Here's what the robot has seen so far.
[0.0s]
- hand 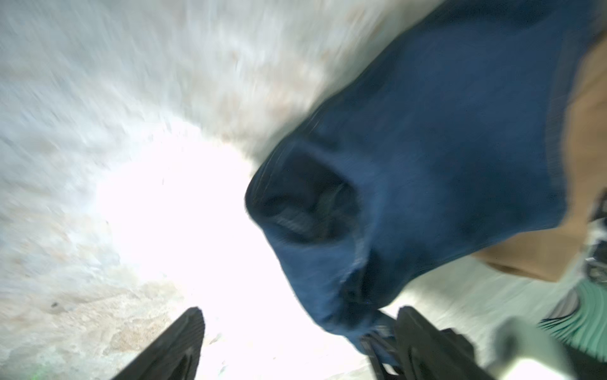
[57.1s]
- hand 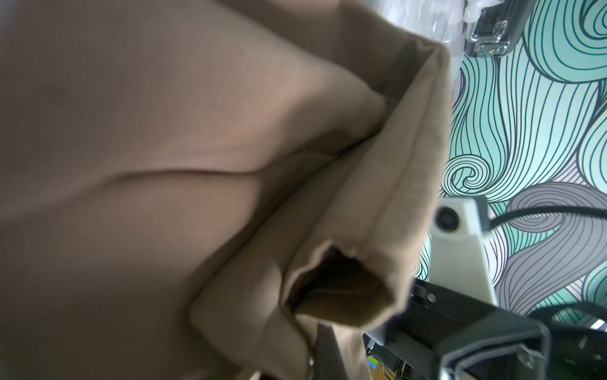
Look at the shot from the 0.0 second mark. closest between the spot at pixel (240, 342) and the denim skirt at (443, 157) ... The denim skirt at (443, 157)
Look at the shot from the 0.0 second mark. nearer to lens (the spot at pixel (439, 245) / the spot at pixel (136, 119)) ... The spot at pixel (136, 119)
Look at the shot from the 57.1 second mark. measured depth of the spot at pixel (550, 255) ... 0.48 m
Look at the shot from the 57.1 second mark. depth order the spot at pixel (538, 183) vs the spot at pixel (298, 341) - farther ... The spot at pixel (538, 183)
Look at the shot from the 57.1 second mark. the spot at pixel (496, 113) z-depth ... 0.44 m
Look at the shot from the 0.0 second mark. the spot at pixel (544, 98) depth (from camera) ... 0.18 m
